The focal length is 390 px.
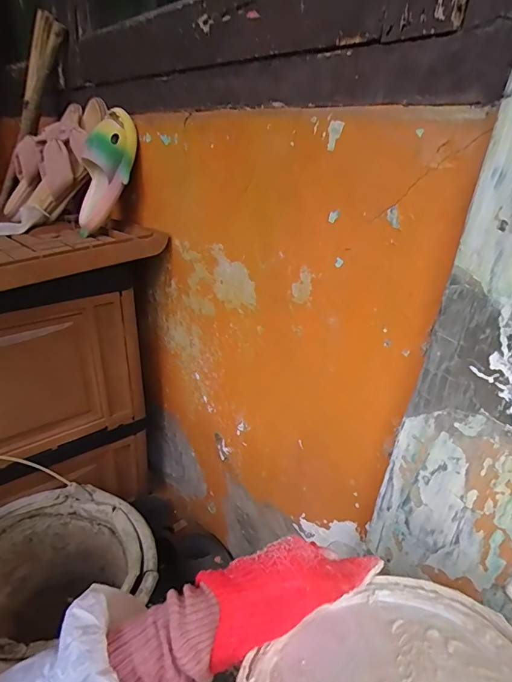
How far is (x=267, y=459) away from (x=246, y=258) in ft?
1.016

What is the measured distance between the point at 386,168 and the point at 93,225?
50.8 centimetres

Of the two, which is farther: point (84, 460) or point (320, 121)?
point (84, 460)

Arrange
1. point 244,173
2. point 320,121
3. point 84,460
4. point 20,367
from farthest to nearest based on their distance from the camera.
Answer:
point 84,460 → point 20,367 → point 244,173 → point 320,121

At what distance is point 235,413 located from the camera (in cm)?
64.3

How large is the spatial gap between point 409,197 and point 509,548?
30.5 centimetres

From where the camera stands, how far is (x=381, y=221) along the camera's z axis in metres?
0.361

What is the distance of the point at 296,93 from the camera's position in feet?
1.321

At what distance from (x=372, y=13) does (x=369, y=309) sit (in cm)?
25.3

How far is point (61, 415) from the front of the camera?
679 mm

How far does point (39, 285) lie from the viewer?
0.524 m

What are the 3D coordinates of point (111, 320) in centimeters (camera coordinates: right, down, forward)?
(-24.4, -3.4, 66.5)

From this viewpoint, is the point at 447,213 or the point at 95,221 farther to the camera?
the point at 95,221

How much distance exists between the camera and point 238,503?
70.5 cm

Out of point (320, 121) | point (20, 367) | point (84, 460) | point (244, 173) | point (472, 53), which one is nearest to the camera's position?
point (472, 53)

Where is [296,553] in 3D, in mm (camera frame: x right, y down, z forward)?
(32, 170, 315)

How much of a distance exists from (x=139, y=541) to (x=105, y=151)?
62.6cm

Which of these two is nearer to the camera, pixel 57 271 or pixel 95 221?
pixel 57 271

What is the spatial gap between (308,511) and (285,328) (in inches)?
10.59

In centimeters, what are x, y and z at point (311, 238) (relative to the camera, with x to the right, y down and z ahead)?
(6.0, -11.2, 42.9)

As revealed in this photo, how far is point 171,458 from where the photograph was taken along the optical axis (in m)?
0.885

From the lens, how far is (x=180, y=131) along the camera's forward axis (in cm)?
55.5

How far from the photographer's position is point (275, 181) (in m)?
0.446
